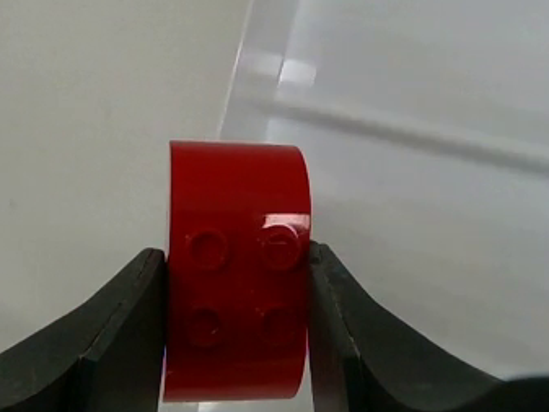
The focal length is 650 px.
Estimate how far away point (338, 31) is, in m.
0.267
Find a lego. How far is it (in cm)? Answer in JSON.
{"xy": [241, 201], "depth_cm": 13.9}
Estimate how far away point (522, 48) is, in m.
0.232
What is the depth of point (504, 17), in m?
0.236
